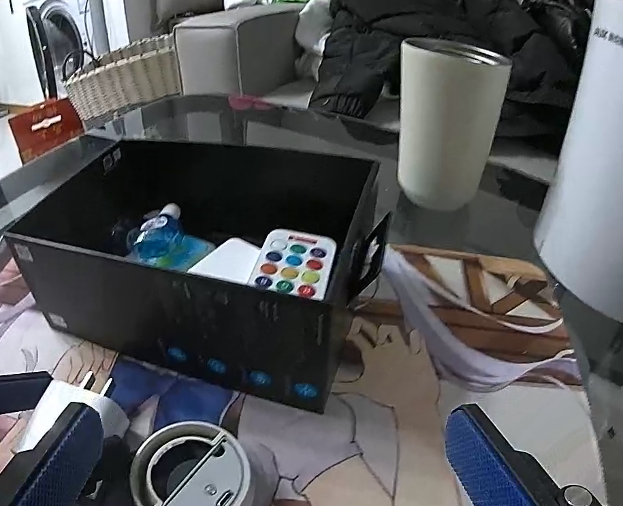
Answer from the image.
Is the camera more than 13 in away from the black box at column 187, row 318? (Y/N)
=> N
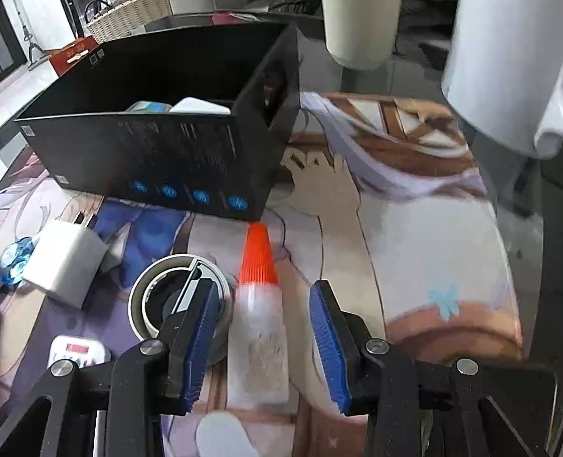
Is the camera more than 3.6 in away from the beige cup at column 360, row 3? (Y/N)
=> Y
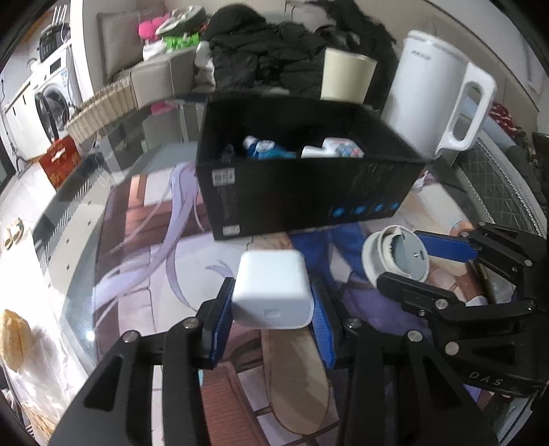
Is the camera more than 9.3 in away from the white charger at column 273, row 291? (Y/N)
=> N
